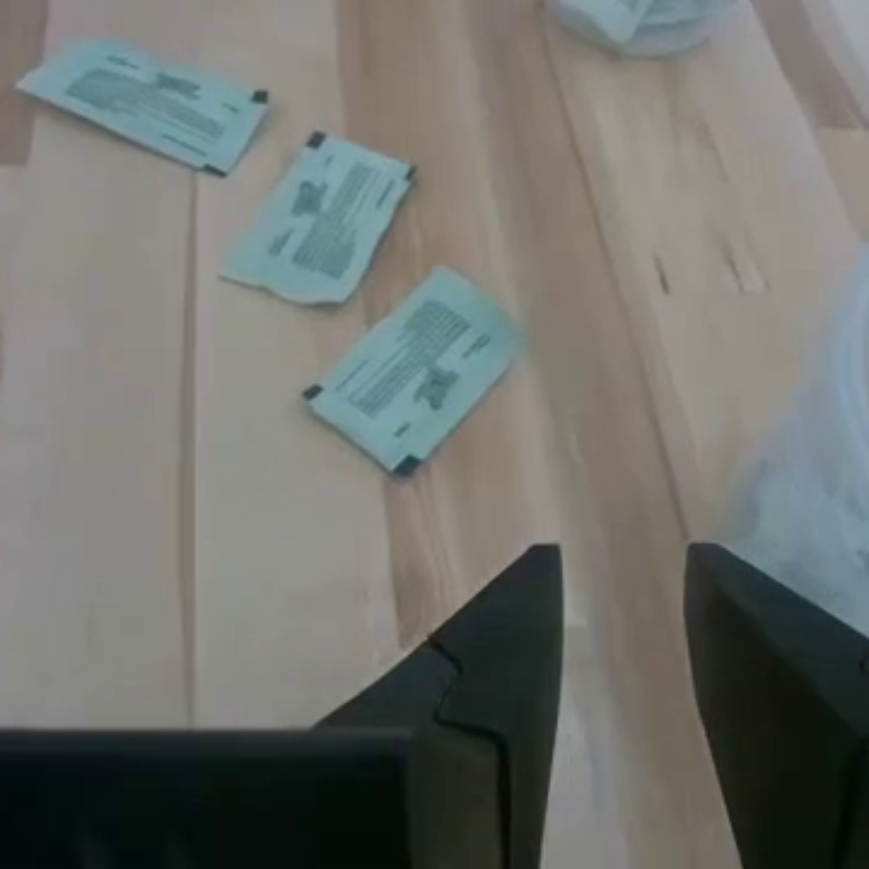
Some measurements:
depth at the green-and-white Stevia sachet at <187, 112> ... 236 mm
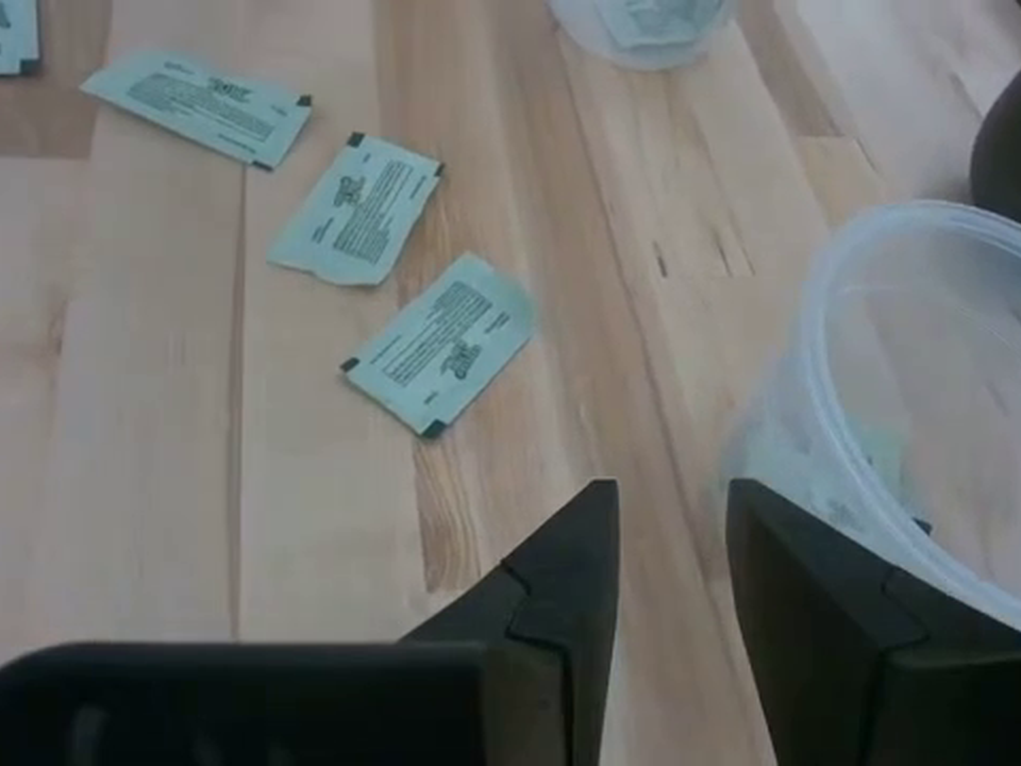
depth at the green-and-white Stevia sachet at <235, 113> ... 233 mm
